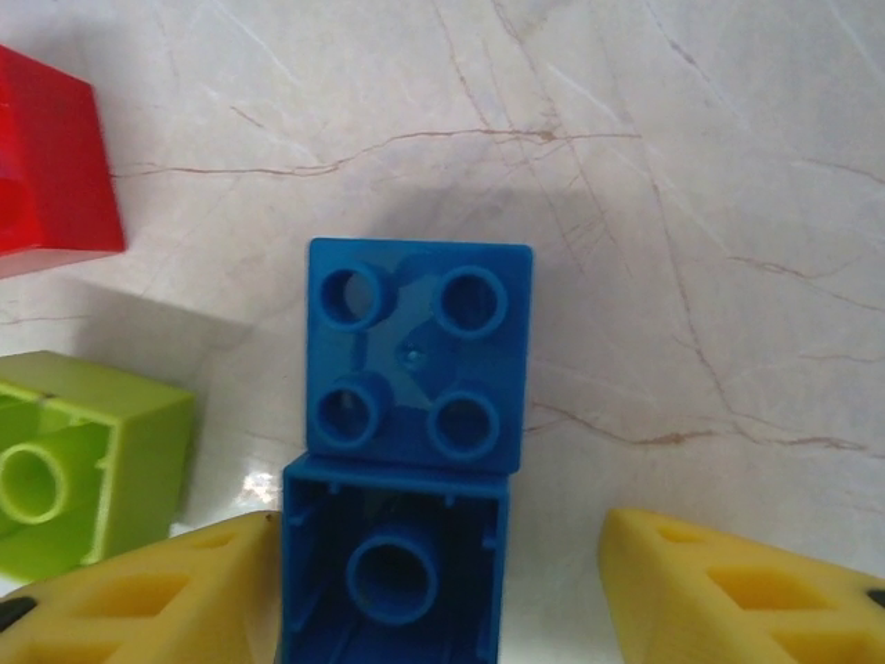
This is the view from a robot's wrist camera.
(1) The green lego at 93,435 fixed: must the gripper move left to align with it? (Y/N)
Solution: Y
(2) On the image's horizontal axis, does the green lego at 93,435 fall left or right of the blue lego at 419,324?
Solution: left
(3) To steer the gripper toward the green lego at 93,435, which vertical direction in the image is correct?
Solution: up
